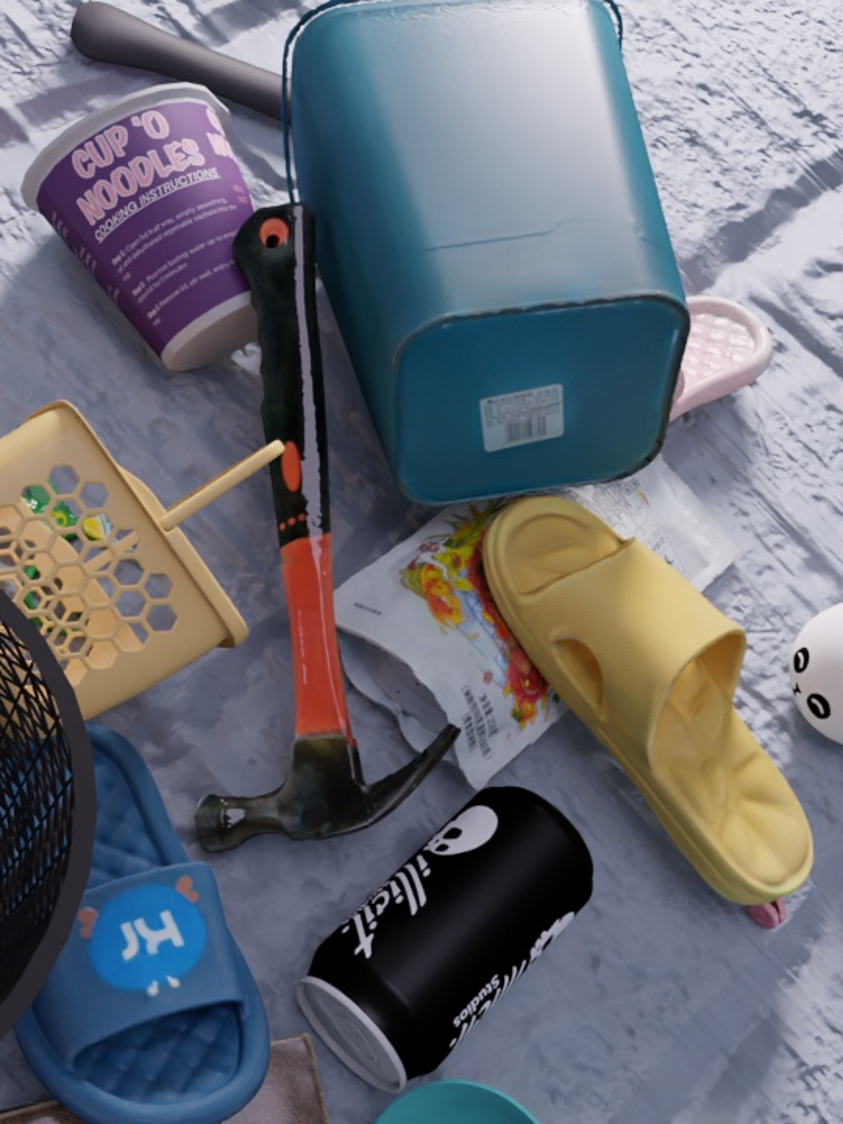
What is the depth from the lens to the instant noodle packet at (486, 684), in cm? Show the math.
Opposite edges: (386, 710), (663, 461)
True size across the view ≈ 21.9 cm
Apparent size = sqrt((663 - 386)^2 + (710 - 461)^2) = 372 px
Focal length ≈ 1430 px
Depth = focal length * true size / apparent size = 1430 * 21.9 / 372 = 84.2 cm
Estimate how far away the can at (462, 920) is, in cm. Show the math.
Opposite edges: (331, 1051), (567, 817)
True size across the view ≈ 16.4 cm
Apparent size = sqrt((567 - 331)^2 + (1051 - 817)^2) = 332 px
Depth = focal length * true size / apparent size = 1430 * 16.4 / 332 = 70.6 cm
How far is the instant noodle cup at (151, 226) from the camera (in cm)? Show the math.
Opposite edges: (73, 124), (255, 340)
True size across the view ≈ 16.0 cm
Apparent size = sqrt((255 - 73)^2 + (340 - 124)^2) = 282 px
Depth = focal length * true size / apparent size = 1430 * 16.0 / 282 = 81.1 cm
